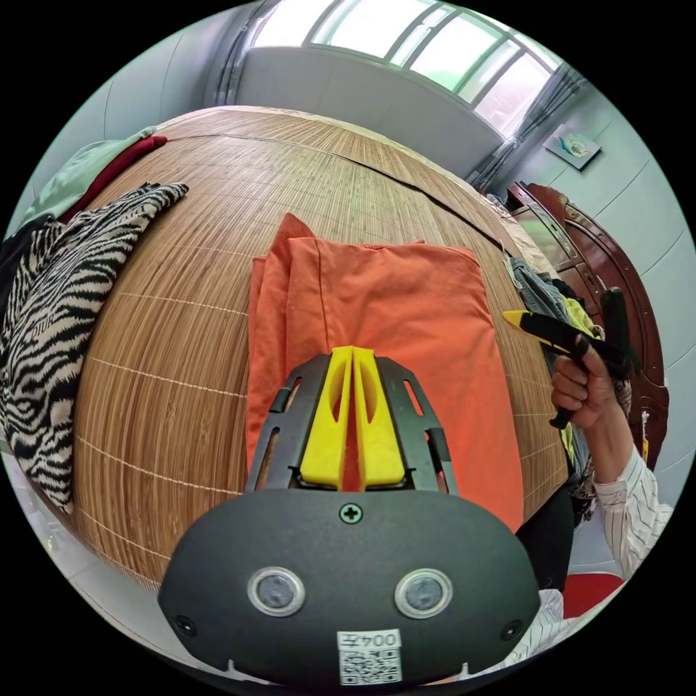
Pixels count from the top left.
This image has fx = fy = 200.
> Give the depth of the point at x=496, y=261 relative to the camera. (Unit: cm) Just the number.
48.4
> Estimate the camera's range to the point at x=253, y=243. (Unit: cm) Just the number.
19.1
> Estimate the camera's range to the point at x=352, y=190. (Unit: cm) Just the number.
32.1
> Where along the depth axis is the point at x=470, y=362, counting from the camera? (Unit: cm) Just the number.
22.4
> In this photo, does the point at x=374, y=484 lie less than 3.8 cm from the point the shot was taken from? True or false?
false
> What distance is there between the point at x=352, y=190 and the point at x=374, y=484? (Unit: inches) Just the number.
17.5
